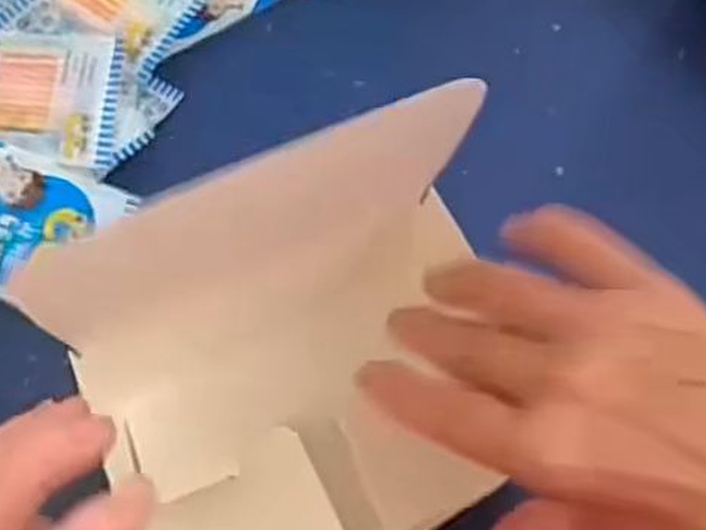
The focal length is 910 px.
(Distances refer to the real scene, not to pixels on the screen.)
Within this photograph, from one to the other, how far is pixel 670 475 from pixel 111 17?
0.333 m

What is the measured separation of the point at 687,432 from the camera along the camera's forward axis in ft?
0.846

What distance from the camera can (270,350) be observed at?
0.392m

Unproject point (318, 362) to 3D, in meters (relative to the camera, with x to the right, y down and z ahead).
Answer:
(-0.015, 0.040, 0.386)

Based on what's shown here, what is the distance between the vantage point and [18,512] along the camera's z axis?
0.784 feet

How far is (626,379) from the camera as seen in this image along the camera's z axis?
269mm

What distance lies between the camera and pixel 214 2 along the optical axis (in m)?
0.473

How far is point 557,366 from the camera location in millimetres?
280

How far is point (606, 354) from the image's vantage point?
0.273m

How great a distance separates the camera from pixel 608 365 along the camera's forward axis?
27.2cm

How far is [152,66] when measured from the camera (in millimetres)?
447

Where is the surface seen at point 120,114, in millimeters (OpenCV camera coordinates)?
(-114, -74, 433)

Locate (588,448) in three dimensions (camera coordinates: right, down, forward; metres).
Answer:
(0.067, 0.052, 0.268)
